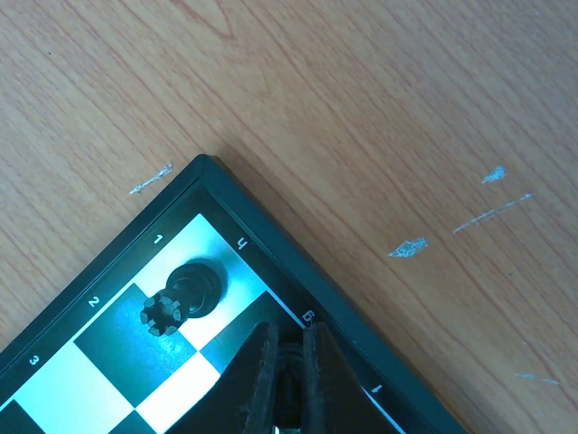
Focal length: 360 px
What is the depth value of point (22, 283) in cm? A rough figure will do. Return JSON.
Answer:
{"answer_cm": 14}
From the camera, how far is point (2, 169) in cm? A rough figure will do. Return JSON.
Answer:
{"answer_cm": 14}
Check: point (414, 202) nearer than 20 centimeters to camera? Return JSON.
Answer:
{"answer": true}
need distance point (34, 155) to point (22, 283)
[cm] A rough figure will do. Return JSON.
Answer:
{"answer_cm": 5}
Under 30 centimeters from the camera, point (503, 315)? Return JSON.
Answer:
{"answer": true}
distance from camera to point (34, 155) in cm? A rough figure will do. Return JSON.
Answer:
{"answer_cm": 13}
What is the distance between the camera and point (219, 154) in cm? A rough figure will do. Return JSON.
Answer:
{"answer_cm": 13}
